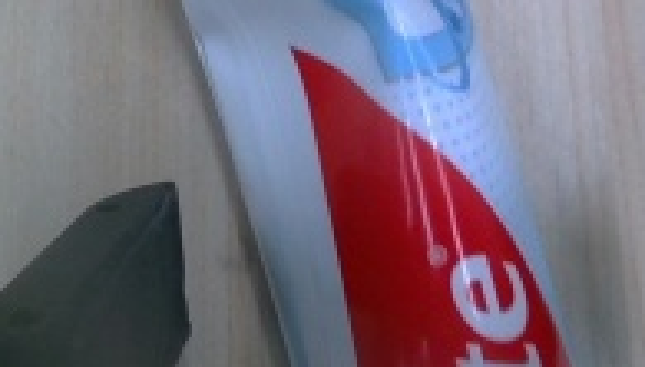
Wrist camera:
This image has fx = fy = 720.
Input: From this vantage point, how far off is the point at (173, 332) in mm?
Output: 96
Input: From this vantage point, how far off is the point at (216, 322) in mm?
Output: 124
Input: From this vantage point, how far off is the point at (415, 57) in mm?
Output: 90
